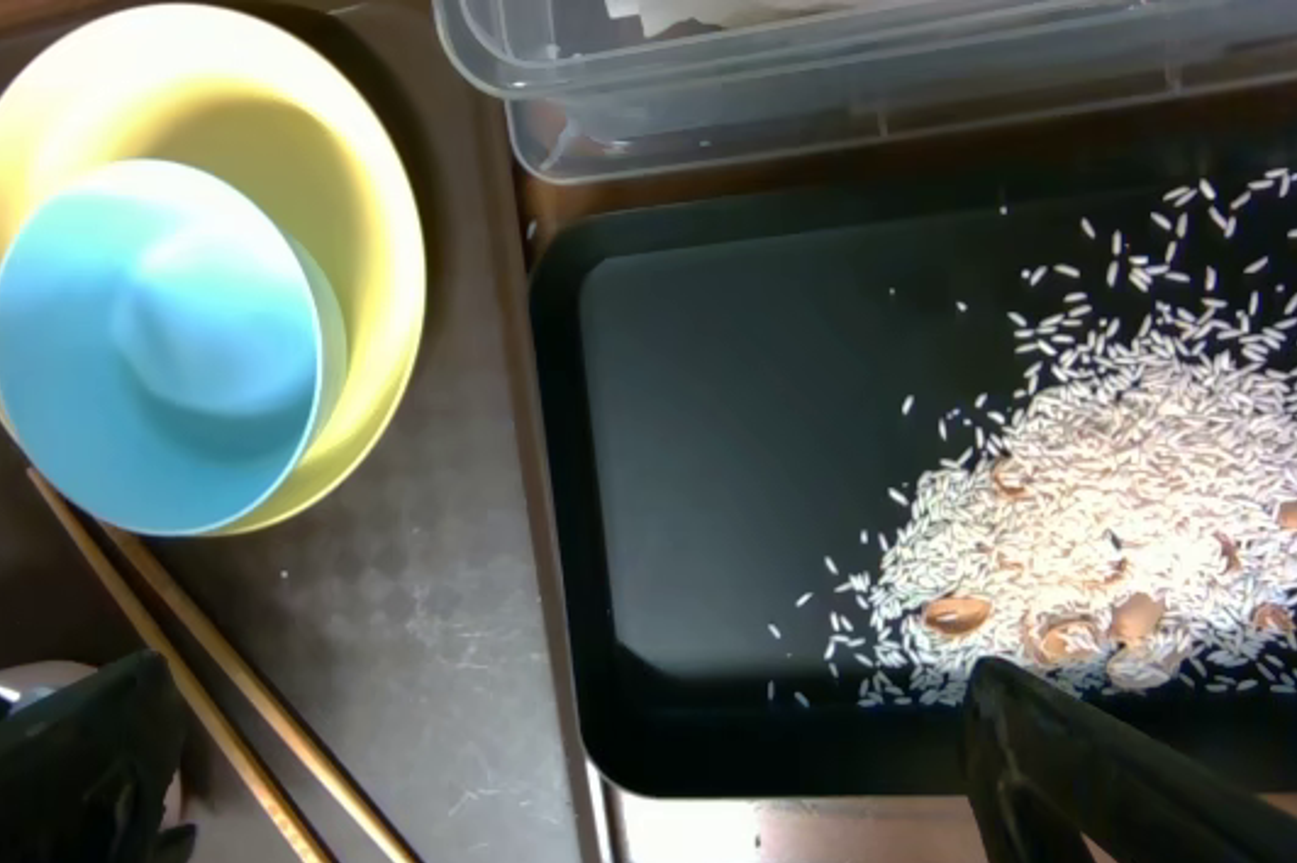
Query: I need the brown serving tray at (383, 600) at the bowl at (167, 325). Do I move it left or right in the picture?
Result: left
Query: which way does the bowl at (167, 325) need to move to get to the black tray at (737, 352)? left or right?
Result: right
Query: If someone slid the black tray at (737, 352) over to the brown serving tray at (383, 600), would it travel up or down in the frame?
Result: down
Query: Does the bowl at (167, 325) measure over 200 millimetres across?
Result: No
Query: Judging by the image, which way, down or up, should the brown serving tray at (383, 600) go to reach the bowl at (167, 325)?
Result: up
